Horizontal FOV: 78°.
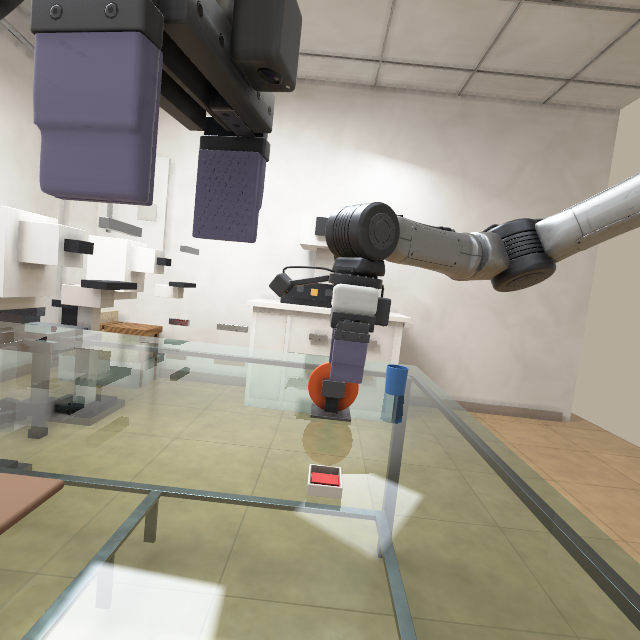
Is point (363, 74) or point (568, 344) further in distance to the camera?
point (568, 344)

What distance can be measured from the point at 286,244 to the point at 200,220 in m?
3.618

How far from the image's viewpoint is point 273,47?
0.525ft

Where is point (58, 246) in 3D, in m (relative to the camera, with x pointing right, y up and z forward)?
(-1.012, 0.285, 1.529)

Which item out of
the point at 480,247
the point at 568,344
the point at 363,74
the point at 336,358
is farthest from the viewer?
the point at 568,344

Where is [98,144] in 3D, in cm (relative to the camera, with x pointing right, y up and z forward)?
(-7.3, 5.8, 13.0)

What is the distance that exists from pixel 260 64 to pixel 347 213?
0.326m

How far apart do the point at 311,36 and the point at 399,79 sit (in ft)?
2.969

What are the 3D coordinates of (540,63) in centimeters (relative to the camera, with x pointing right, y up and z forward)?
(171.2, 199.2, 306.7)

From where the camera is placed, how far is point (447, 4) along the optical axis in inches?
100.77

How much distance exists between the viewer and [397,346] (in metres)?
3.218

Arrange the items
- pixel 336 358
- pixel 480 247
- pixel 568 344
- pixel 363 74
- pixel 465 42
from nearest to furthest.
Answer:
pixel 336 358
pixel 480 247
pixel 465 42
pixel 363 74
pixel 568 344

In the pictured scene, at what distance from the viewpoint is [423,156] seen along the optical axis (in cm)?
369.3

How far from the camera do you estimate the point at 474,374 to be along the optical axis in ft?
12.617

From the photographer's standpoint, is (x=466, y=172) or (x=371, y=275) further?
(x=466, y=172)

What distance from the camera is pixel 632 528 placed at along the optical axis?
2.006m

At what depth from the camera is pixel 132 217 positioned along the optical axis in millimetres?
3753

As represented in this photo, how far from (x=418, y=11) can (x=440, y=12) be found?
0.477ft

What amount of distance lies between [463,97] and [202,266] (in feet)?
9.531

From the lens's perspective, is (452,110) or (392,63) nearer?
(392,63)

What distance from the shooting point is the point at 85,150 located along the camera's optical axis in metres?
0.131

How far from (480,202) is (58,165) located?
4061 millimetres

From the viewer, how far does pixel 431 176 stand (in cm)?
370.6
